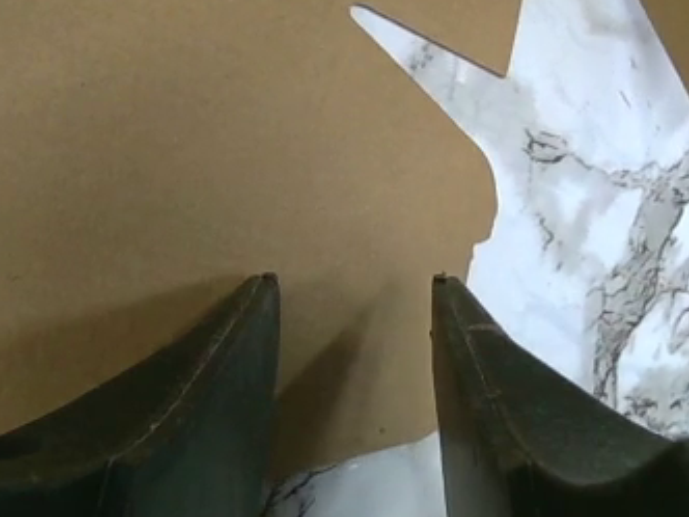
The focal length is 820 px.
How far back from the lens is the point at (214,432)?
~3.8 inches

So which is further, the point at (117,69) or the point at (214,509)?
The point at (117,69)

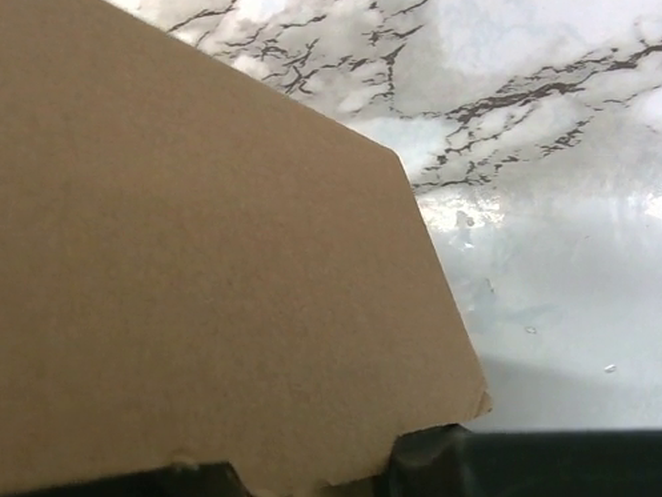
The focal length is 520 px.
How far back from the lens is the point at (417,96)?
~6.1 inches

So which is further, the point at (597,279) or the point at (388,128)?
The point at (388,128)

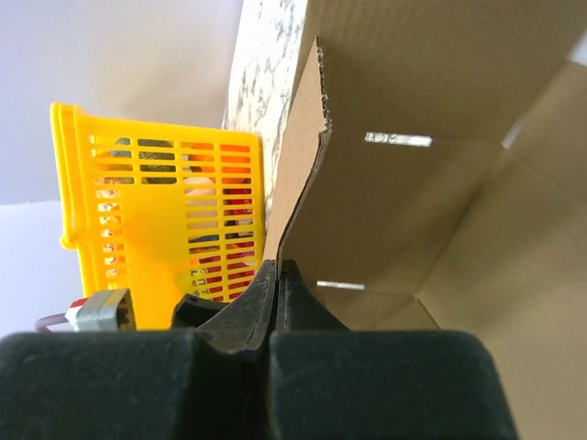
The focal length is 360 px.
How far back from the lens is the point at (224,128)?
~29.1 inches

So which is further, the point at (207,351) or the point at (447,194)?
The point at (447,194)

